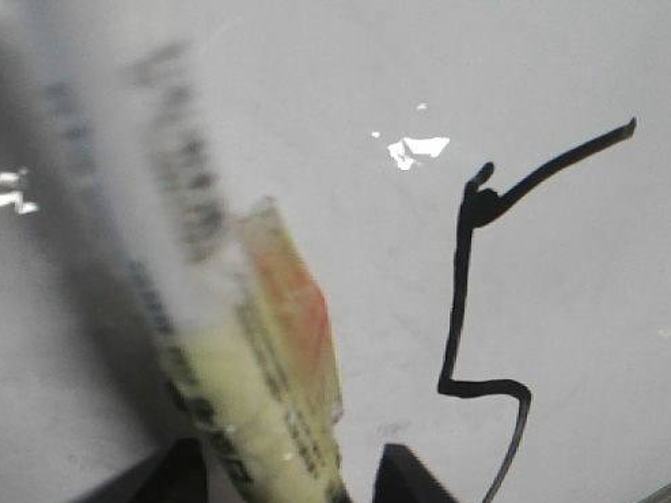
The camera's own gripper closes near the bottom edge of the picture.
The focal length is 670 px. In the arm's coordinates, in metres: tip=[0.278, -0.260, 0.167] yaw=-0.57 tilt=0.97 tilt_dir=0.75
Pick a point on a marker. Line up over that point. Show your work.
Marker: pixel (249, 409)
Going straight down, the gripper lands at: (286, 489)
Gap right in the image ≈ -0.017 m
Gap up in the image ≈ 0.001 m
Image right, in the arm's axes = (cos(yaw), sin(yaw)) = (cos(-0.57), sin(-0.57)) = (0.842, -0.540)
Image up, in the arm's axes = (-sin(yaw), cos(yaw)) = (0.540, 0.842)
Move = gap right × image right + gap up × image up = -0.017 × (0.842, -0.540) + 0.001 × (0.540, 0.842) = (-0.014, 0.010) m
New position = tip + move = (0.278, -0.260) + (-0.014, 0.010) = (0.264, -0.250) m
Length of the move = √((-0.014)² + 0.010²) = 0.017 m
Lined up before moving (within 0.02 m)? 0.017 < 0.02, so yes
